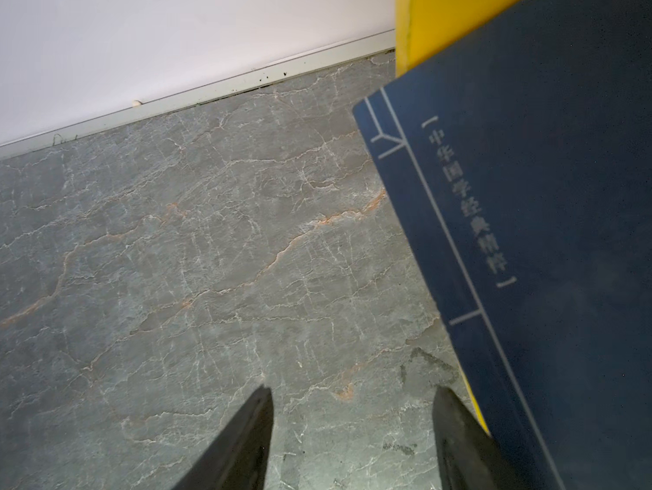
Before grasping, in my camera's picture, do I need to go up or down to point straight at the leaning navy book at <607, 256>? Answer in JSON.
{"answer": "up"}
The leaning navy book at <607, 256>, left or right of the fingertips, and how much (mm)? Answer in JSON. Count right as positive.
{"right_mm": 60}
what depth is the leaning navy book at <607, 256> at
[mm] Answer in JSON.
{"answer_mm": 68}
